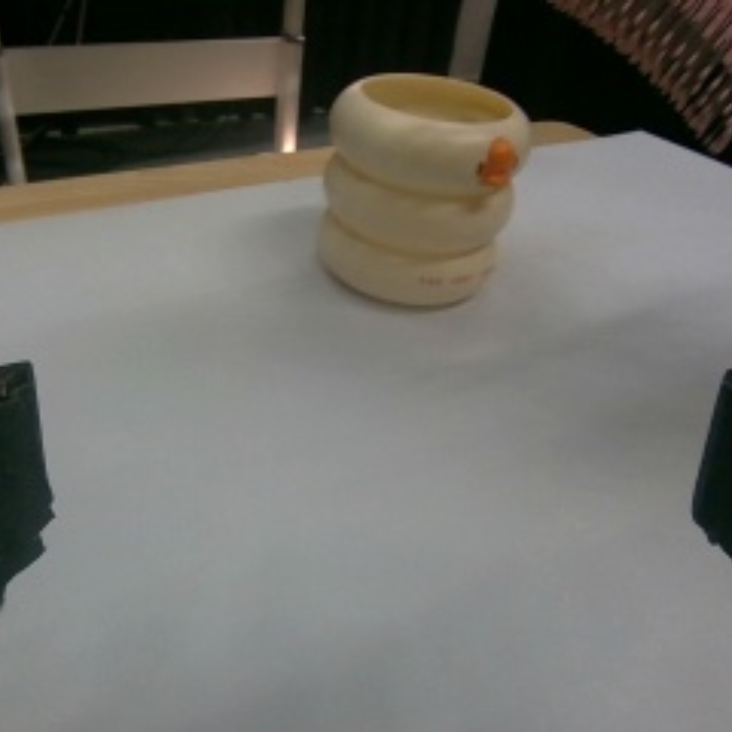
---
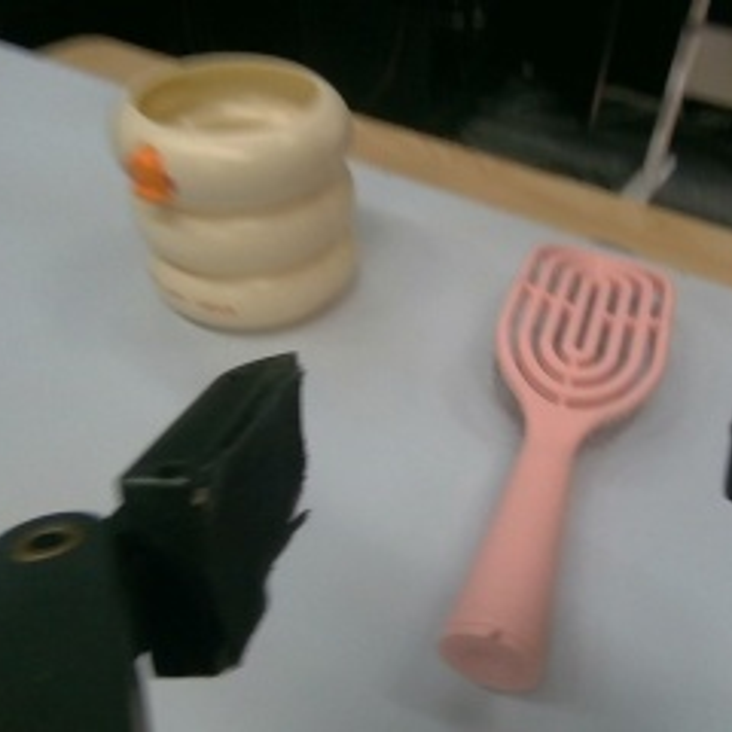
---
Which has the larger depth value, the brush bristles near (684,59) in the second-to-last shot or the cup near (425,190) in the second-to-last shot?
The cup.
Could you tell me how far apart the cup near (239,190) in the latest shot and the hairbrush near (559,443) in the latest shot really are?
Approx. 162 mm.
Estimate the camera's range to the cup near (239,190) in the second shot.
Approx. 266 mm.
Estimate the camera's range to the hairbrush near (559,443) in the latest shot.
Approx. 255 mm.
